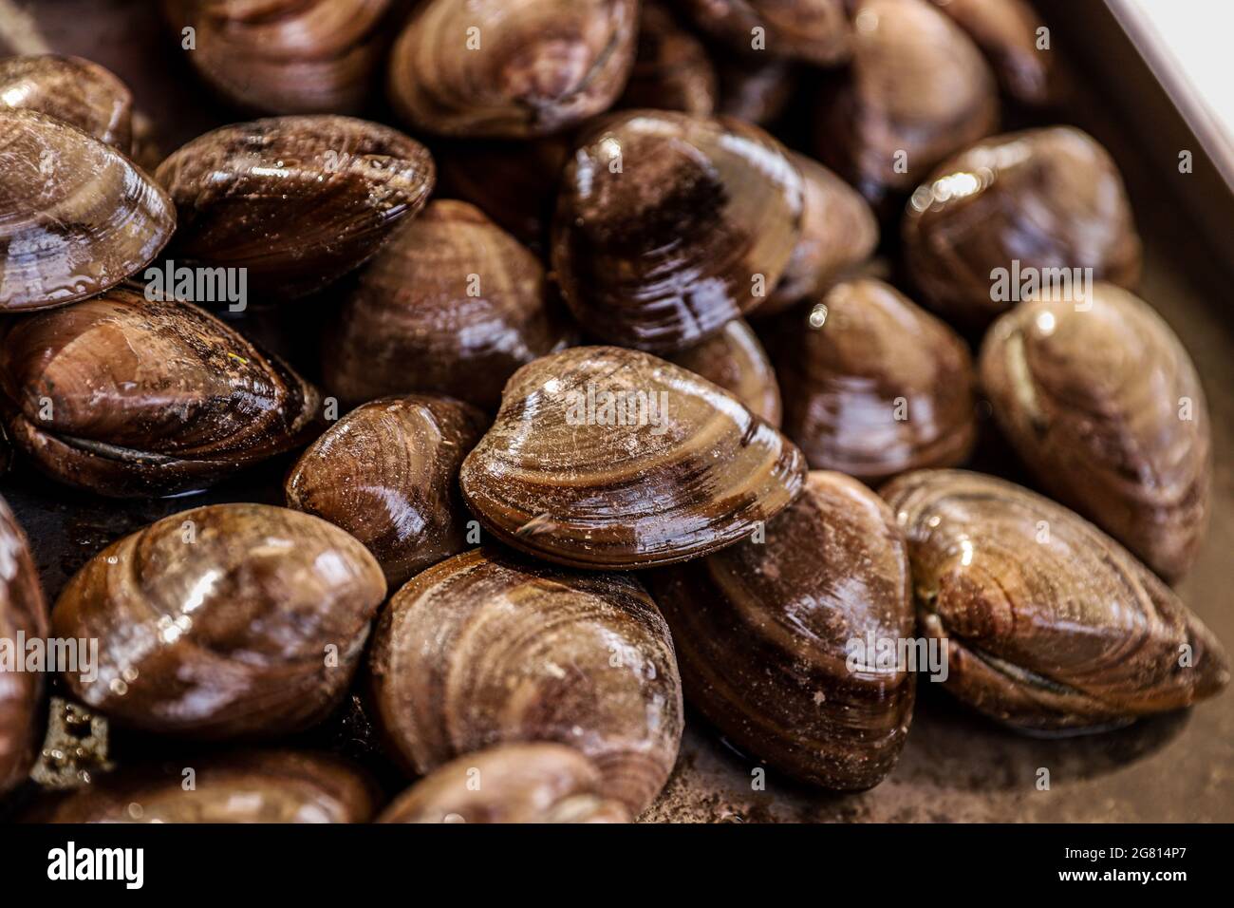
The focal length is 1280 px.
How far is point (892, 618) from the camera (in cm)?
21.3
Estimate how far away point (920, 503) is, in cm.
23.9
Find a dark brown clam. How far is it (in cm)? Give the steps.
Pixel: (625, 463)
Opposite edges: (469, 456), (805, 468)
Apparent span = √((805 − 469)² + (468 − 456)²) = 336 px
True span ≈ 5.2 cm
Depth = focal length × true span ÷ apparent span = 1280 × 5.2 ÷ 336 = 19.8 cm
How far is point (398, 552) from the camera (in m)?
0.201
